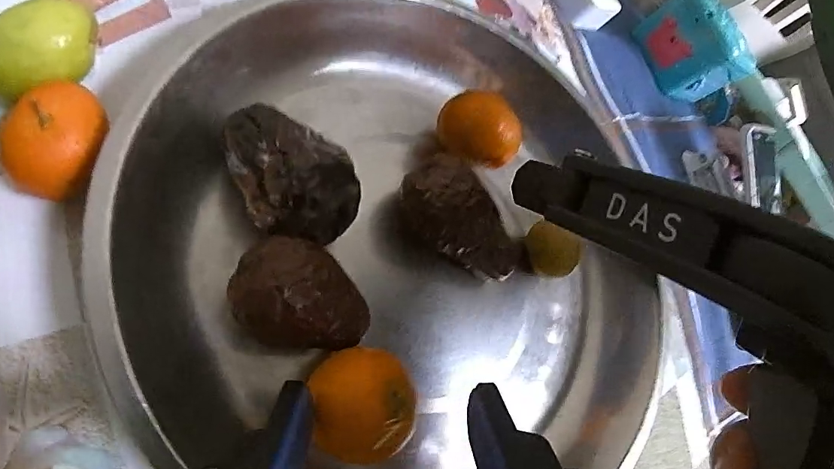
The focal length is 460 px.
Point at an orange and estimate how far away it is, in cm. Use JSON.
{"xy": [362, 404], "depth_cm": 12.4}
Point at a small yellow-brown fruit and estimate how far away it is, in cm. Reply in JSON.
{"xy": [554, 248], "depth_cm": 18.8}
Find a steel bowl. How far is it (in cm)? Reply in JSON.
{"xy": [167, 164], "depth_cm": 13.5}
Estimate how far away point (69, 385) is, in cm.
12.1
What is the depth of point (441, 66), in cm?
20.5
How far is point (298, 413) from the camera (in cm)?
10.4
